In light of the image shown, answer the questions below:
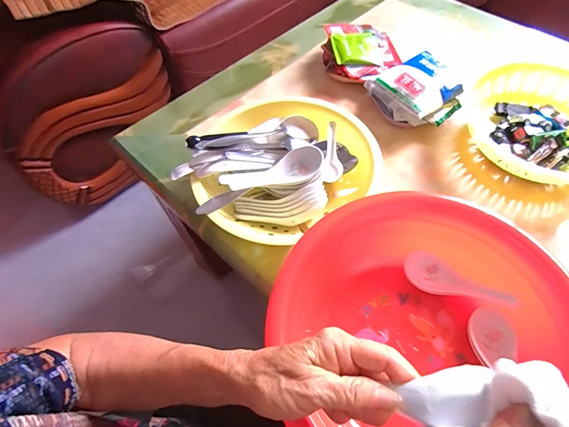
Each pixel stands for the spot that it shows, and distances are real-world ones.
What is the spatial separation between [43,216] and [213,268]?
2.739ft

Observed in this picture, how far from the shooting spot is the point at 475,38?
68.3 cm

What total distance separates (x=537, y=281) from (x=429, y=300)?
115 mm

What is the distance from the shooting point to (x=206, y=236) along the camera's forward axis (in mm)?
505

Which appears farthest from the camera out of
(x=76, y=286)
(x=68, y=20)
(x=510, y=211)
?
(x=76, y=286)

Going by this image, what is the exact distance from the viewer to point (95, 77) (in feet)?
2.898

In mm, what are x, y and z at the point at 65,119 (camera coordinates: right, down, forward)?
(-541, -234, 867)

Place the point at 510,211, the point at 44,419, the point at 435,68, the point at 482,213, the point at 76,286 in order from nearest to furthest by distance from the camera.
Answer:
the point at 44,419
the point at 482,213
the point at 510,211
the point at 435,68
the point at 76,286

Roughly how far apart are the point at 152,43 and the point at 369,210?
824 millimetres

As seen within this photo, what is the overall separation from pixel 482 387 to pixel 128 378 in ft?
0.867

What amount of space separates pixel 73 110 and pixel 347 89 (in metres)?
0.687

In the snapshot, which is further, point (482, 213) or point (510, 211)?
point (510, 211)

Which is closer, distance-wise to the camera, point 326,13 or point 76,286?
point 326,13

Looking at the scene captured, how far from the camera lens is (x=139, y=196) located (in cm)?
112.5

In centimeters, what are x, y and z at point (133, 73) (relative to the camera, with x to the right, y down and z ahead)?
(-40.4, -37.6, 93.3)

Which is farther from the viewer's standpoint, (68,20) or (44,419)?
(68,20)

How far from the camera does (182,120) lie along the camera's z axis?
610mm

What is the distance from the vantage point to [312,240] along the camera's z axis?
0.371 meters

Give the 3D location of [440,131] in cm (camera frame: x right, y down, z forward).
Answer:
(25.6, -13.3, 54.5)

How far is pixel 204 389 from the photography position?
0.264 m

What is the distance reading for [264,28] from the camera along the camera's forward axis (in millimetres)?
1097

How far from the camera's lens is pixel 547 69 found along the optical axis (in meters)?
0.546

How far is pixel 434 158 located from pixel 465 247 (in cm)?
19.4
